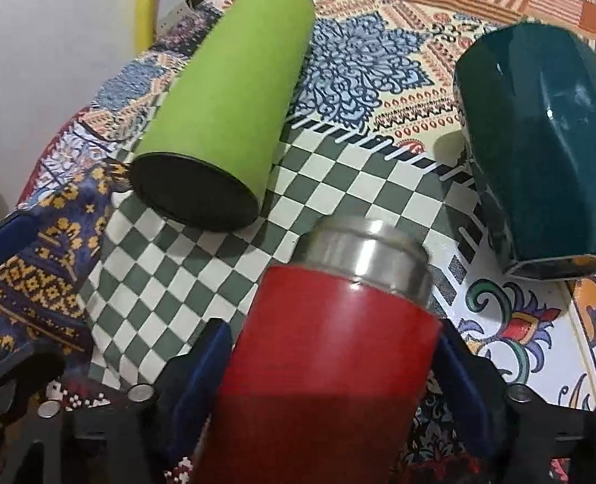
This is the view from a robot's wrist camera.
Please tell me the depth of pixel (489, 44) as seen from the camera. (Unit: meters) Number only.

0.099

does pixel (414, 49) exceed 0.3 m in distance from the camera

nope

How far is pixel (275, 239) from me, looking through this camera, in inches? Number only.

6.5

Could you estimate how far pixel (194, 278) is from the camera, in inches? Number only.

6.7

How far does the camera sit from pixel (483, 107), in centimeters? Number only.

10.5

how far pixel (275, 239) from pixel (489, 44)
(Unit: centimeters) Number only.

13.0

